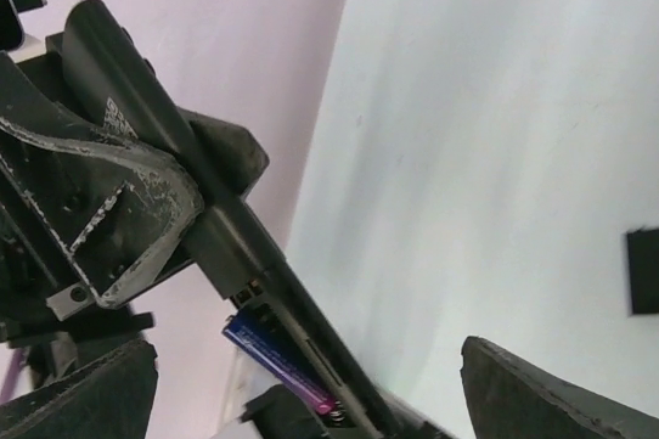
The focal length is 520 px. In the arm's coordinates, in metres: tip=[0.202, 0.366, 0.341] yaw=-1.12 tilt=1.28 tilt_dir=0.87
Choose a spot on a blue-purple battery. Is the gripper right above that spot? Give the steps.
Blue-purple battery: at (277, 359)
Where the gripper would land: (318, 350)
Gap right in the picture ≈ -0.016 m
Gap up in the picture ≈ -0.002 m
Picture right, in the arm's axes = (cos(yaw), sin(yaw)) = (cos(-1.12), sin(-1.12)) = (0.436, -0.900)
Picture up, in the arm's axes = (-sin(yaw), cos(yaw)) = (0.900, 0.436)
Move = gap right × picture right + gap up × picture up = -0.016 × (0.436, -0.900) + (-0.002) × (0.900, 0.436) = (-0.009, 0.014) m
Goal = tip + move = (0.202, 0.366) + (-0.009, 0.014) = (0.193, 0.380) m
Length of the move = √((-0.009)² + 0.014²) = 0.017 m
Lined up (within 0.02 m)? 0.017 < 0.02, so yes
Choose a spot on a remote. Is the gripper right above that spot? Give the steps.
Remote: at (241, 240)
Where the gripper would land: (318, 350)
Gap right in the picture ≈ -0.005 m
Gap up in the picture ≈ 0.030 m
Picture right, in the arm's axes = (cos(yaw), sin(yaw)) = (cos(-1.12), sin(-1.12)) = (0.436, -0.900)
Picture up, in the arm's axes = (-sin(yaw), cos(yaw)) = (0.900, 0.436)
Move = gap right × picture right + gap up × picture up = -0.005 × (0.436, -0.900) + 0.030 × (0.900, 0.436) = (0.025, 0.018) m
Goal = tip + move = (0.202, 0.366) + (0.025, 0.018) = (0.227, 0.384) m
Length of the move = √(0.025² + 0.018²) = 0.031 m
Lined up (within 0.02 m)? 0.031 ≥ 0.02, so no
